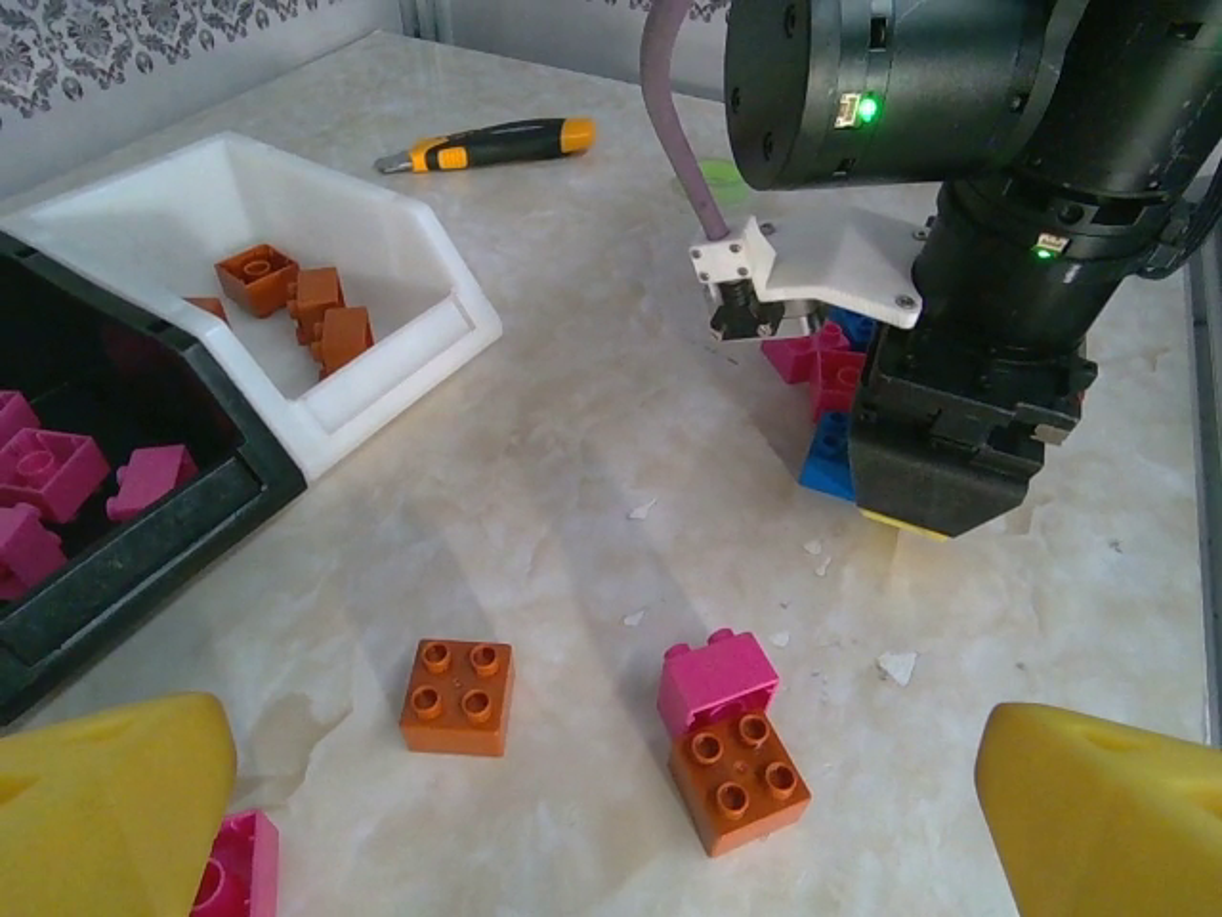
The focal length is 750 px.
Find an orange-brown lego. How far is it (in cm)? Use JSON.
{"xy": [461, 688], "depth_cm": 24.2}
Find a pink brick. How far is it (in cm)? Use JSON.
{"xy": [718, 679], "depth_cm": 23.2}
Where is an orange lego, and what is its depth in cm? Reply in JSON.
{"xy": [256, 277], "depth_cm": 39.4}
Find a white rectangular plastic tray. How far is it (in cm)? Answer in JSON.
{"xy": [146, 230], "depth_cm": 36.4}
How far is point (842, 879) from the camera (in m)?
0.222
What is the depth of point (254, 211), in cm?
40.4
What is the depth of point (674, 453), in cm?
34.3
